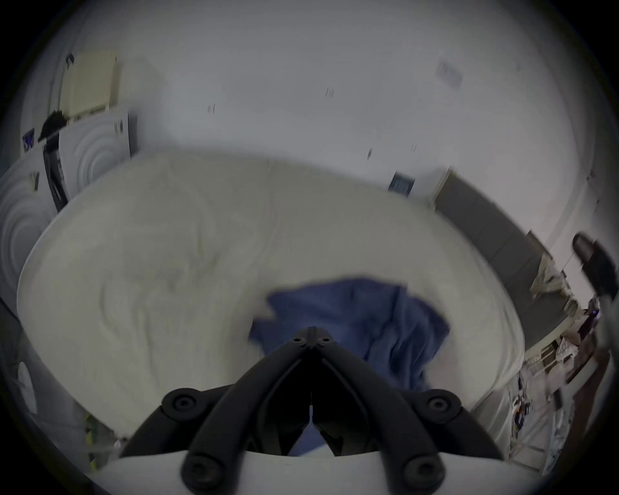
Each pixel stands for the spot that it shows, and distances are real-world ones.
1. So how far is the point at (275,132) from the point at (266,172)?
398 millimeters.
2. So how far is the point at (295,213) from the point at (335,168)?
693 millimeters.
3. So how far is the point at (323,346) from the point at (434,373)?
402 millimeters.
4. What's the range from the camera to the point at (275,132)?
896 millimeters.
